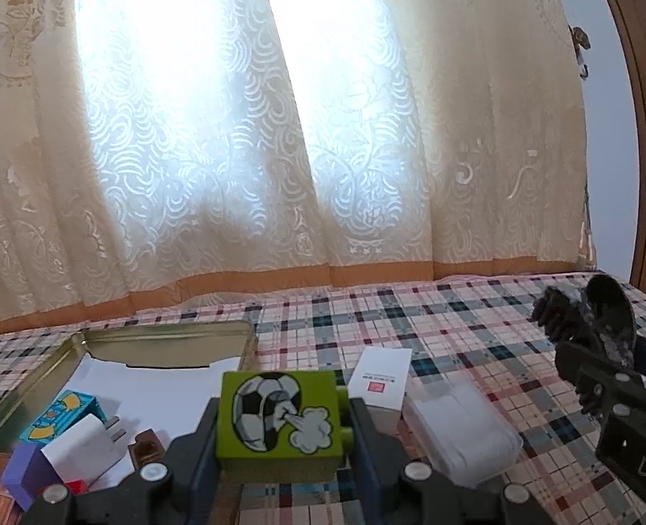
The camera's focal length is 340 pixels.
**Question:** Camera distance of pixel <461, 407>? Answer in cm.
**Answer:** Pixel <461, 407> sits about 19.6 centimetres away.

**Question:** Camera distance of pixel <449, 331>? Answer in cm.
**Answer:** Pixel <449, 331> sits about 33.7 centimetres away.

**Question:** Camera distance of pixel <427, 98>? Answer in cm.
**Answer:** Pixel <427, 98> sits about 40.0 centimetres away.

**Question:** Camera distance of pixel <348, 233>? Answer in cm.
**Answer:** Pixel <348, 233> sits about 44.3 centimetres away.

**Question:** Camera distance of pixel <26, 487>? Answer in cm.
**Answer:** Pixel <26, 487> sits about 10.5 centimetres away.

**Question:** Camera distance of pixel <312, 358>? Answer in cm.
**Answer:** Pixel <312, 358> sits about 30.6 centimetres away.

